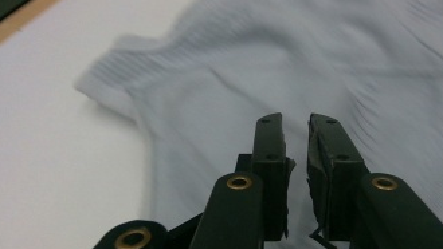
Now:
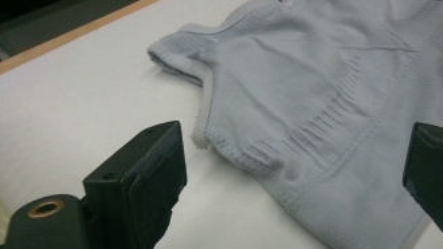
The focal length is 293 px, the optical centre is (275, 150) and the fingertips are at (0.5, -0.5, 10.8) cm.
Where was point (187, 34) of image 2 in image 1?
[123, 54]
